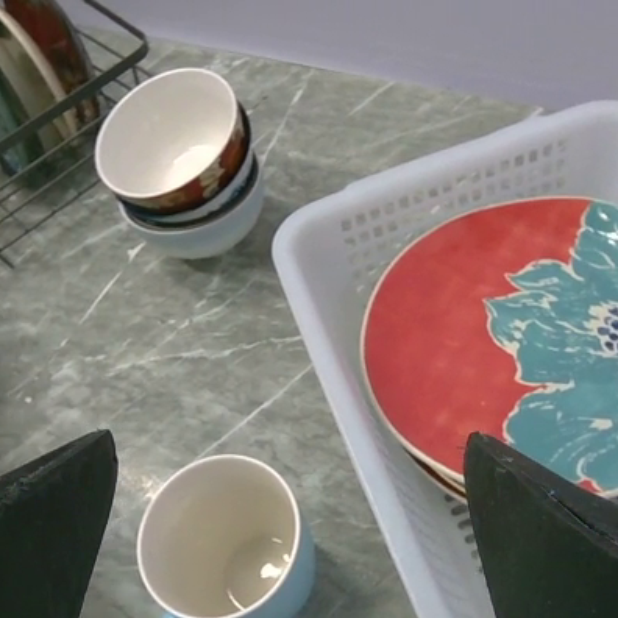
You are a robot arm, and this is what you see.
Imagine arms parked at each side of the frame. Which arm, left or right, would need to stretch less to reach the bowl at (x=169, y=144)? Left.
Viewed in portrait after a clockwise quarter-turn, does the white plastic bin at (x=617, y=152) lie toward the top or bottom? Bottom.
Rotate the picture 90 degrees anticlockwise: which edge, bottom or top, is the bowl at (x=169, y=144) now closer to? Bottom.
